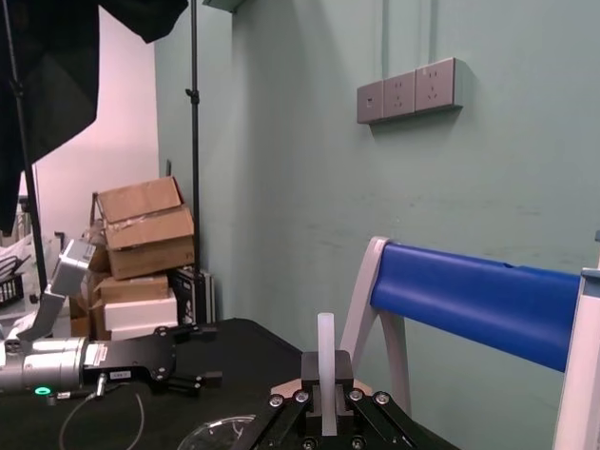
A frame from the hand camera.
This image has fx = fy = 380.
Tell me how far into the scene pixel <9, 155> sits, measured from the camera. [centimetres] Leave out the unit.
106.6

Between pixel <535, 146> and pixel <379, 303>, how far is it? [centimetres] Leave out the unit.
44.3

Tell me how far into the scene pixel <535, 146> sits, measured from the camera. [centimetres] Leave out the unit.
62.0

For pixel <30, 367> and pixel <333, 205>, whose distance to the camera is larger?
pixel <333, 205>

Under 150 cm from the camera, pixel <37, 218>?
yep

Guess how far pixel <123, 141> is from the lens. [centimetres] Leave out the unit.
244.6

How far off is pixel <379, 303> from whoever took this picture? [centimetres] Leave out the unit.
38.9

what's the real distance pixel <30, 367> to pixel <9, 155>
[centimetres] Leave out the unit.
94.5

